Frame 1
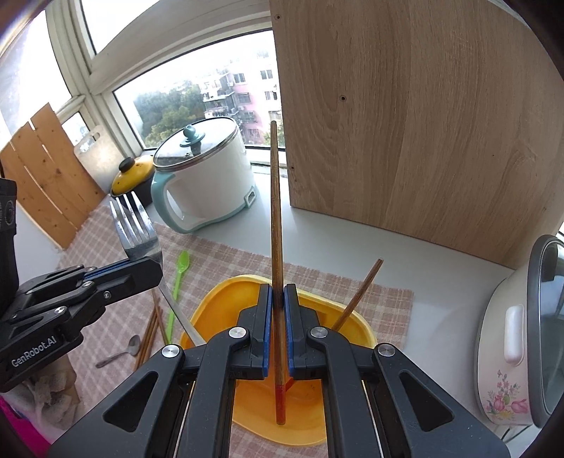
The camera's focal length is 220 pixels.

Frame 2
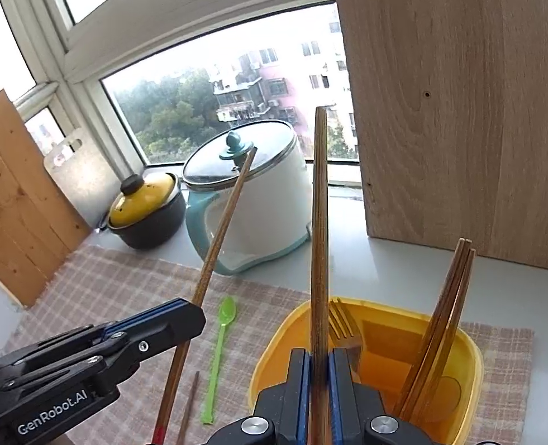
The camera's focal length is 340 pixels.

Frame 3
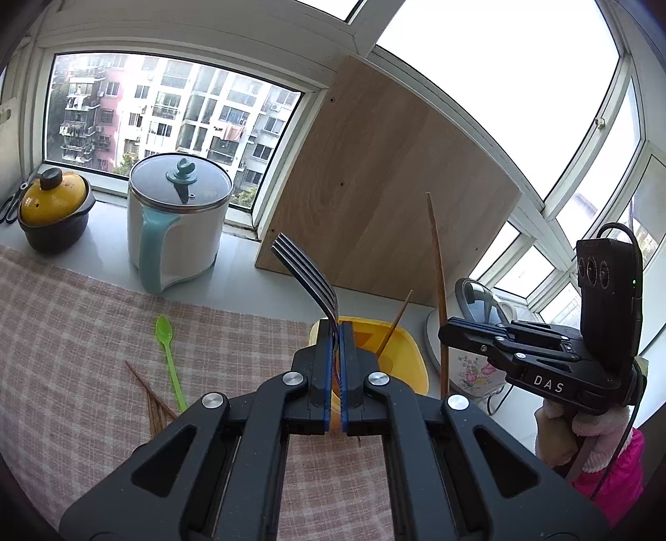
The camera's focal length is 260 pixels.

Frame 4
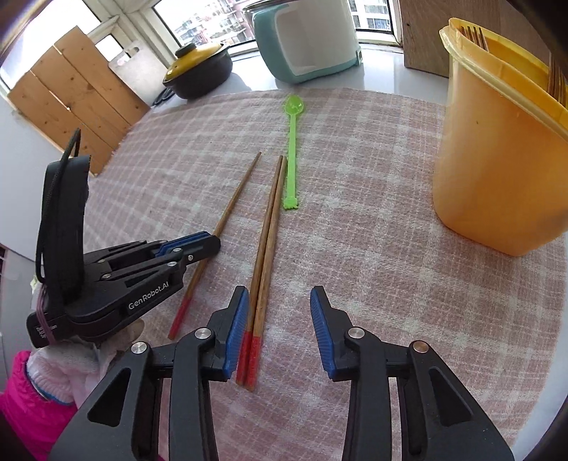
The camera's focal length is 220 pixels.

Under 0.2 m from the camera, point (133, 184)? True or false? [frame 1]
False
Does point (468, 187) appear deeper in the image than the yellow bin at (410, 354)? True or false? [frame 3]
True
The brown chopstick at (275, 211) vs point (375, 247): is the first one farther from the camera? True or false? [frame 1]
False
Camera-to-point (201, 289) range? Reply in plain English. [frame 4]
0.194 m.
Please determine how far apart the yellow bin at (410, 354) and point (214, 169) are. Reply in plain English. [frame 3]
Approximately 0.406 m.
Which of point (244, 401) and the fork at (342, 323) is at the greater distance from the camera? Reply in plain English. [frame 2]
Point (244, 401) is further away.
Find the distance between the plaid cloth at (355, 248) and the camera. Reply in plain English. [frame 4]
Close to 0.163 m.
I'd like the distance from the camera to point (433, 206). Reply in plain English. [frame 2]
That's 0.392 m.
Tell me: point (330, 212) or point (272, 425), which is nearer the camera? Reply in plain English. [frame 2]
Point (272, 425) is in front.
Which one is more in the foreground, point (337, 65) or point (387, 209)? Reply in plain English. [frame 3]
Point (337, 65) is nearer the lens.
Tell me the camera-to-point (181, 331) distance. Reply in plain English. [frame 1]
0.292 m, roughly.
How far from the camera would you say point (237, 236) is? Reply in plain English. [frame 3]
Depth: 0.514 m.
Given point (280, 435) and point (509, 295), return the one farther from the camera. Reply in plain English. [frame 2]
Point (509, 295), I'd say.
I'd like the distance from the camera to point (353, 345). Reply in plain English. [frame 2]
0.250 m.
